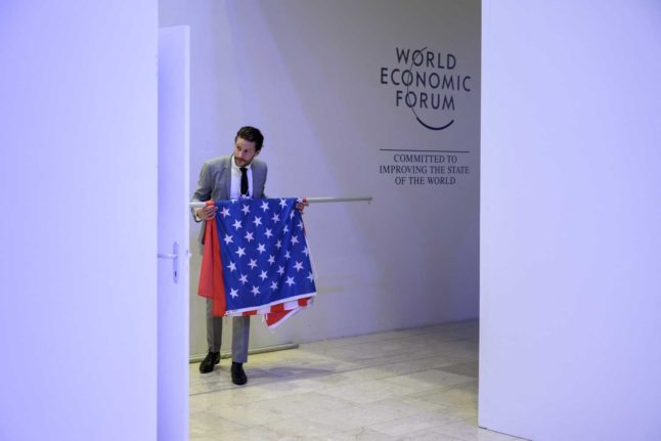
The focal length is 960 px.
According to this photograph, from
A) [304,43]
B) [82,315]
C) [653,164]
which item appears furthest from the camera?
[304,43]

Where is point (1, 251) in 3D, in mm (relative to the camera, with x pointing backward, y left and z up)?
(-3326, 1146, -107)

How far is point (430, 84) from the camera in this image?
30.5 ft

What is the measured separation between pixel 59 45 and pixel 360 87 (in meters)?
5.44

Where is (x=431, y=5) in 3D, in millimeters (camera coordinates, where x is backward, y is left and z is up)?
(-9289, -980, 2090)

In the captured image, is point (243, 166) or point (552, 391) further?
point (243, 166)

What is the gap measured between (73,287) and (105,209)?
0.32 m

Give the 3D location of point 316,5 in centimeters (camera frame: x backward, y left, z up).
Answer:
(-830, 12, 187)

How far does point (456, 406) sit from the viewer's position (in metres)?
6.11

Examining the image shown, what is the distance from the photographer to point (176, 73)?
399 cm

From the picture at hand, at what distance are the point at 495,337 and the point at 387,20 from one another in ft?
13.9

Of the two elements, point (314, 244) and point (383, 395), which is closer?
point (383, 395)

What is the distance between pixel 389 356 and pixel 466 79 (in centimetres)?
329

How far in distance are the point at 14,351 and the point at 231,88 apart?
4.62 meters

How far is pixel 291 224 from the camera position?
23.2 feet

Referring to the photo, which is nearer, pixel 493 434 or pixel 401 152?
pixel 493 434

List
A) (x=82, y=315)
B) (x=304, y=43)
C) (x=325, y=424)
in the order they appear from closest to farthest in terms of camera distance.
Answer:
1. (x=82, y=315)
2. (x=325, y=424)
3. (x=304, y=43)

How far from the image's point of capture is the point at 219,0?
25.0 ft

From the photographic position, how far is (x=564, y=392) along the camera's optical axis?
16.9 feet

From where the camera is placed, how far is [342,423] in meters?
5.71

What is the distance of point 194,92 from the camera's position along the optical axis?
24.5 feet

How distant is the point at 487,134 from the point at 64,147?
2.76 metres

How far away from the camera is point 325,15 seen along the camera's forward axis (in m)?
8.38
